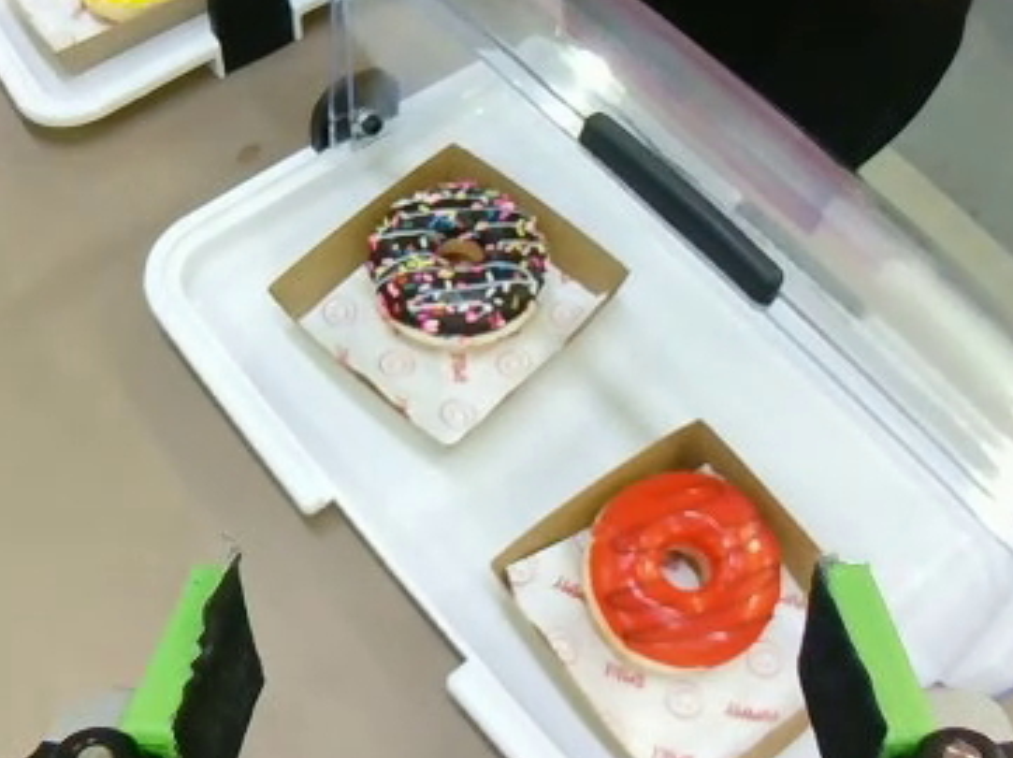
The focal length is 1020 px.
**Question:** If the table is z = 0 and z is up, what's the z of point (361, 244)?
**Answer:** 2.5cm

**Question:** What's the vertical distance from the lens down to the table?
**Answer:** 46.7cm

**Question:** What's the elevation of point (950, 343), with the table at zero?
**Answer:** 19.7cm

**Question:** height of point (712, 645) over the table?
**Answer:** 3.9cm

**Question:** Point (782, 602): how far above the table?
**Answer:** 2.5cm

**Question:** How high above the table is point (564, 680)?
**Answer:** 1.8cm

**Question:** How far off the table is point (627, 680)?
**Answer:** 1.9cm

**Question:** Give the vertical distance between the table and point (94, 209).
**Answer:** 0.0cm

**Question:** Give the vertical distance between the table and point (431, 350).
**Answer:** 1.6cm

